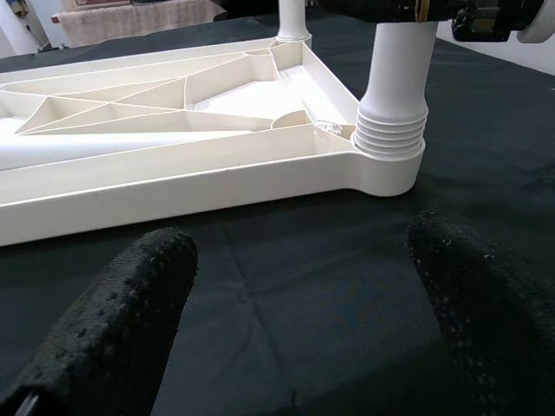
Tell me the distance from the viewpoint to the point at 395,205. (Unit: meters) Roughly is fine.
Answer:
0.25 m
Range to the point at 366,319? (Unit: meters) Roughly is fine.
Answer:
0.18 m
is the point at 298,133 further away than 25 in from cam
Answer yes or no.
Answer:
No
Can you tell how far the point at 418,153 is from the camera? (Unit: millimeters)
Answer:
244 mm
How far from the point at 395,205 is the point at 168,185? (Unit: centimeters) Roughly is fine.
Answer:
16 cm
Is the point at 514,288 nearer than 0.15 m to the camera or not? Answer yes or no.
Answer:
Yes
